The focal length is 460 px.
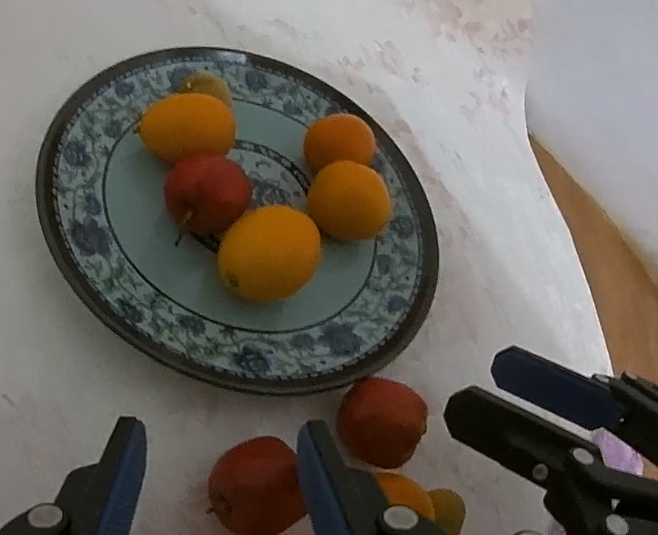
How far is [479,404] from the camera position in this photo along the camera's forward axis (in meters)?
0.134

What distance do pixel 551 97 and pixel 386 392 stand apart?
1.143 ft

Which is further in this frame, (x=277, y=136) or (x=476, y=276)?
(x=476, y=276)

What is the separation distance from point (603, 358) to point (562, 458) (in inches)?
8.95

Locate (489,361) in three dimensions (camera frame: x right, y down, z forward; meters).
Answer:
(0.086, 0.046, 0.223)

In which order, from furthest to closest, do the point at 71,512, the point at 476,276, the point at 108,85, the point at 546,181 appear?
the point at 546,181 > the point at 476,276 > the point at 108,85 > the point at 71,512

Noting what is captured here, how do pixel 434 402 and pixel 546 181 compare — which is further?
pixel 546 181

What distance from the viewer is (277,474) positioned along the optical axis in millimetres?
121

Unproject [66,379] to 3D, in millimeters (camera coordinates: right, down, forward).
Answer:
(-85, 36, 126)

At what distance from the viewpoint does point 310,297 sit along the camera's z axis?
0.181m

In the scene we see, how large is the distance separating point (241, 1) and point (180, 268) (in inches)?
9.09

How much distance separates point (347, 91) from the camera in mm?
276

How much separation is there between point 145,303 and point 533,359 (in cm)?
15.1

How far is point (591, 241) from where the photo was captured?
1.185 feet

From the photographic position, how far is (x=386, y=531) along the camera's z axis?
7.3 cm

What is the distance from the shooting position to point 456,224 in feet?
0.855

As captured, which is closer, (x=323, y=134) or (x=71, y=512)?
(x=71, y=512)

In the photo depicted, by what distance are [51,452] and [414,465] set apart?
141 millimetres

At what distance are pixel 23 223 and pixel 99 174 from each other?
0.036 metres

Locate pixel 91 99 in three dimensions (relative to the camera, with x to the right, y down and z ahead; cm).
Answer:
(-9.7, -7.5, 16.5)

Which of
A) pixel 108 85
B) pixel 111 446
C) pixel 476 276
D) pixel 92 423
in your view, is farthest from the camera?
pixel 476 276

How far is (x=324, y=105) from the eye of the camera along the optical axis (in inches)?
9.25

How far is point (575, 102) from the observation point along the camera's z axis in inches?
14.02
